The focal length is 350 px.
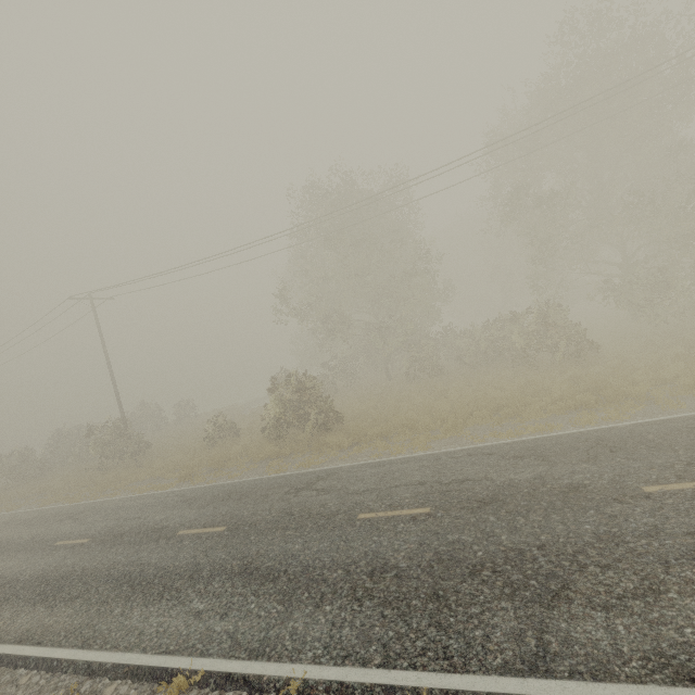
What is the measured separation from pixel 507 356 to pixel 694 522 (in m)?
18.2

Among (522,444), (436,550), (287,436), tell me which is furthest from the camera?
(287,436)

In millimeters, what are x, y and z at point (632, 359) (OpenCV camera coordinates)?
(12503, 548, 15242)

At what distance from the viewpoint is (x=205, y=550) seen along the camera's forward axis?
8953 mm

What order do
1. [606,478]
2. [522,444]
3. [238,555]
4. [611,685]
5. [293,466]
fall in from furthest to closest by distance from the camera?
[293,466] > [522,444] > [238,555] > [606,478] > [611,685]

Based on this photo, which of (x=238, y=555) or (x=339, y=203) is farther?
(x=339, y=203)

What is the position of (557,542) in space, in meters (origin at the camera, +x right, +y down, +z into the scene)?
(3.56, 3.30, 5.89)

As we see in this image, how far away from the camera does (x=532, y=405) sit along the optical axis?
43.5 ft

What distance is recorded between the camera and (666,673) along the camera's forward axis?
12.3ft

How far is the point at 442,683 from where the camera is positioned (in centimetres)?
430

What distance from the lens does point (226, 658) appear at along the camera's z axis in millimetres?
5566

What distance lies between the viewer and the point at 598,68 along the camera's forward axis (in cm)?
1767

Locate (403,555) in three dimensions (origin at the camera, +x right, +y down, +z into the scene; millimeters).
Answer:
(1071, 3981, 6652)

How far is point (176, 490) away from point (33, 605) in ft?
20.6

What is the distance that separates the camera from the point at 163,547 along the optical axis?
9.73 meters

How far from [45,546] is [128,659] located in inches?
370

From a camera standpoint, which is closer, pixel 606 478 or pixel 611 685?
pixel 611 685

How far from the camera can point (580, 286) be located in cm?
3400

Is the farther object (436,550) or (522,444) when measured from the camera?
(522,444)

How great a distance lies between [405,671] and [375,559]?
221cm

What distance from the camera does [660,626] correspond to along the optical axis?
421 cm
